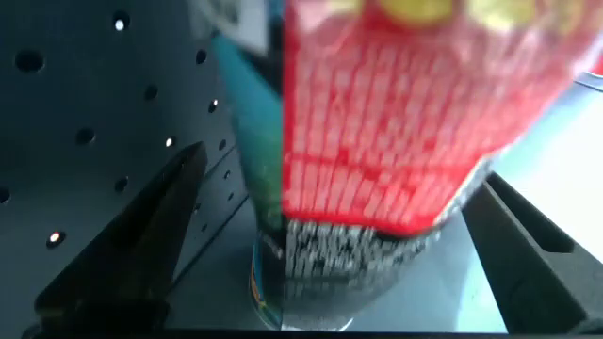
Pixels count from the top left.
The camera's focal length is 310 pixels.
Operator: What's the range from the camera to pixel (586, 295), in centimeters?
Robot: 6.5 centimeters
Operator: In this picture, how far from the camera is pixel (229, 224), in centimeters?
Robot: 19.8 centimeters
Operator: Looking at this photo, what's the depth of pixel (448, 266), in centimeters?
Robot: 20.4 centimeters
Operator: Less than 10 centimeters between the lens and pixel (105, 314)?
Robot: yes
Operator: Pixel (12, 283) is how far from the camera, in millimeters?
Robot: 93 millimeters
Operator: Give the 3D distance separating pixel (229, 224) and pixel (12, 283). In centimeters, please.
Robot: 11.3 centimeters
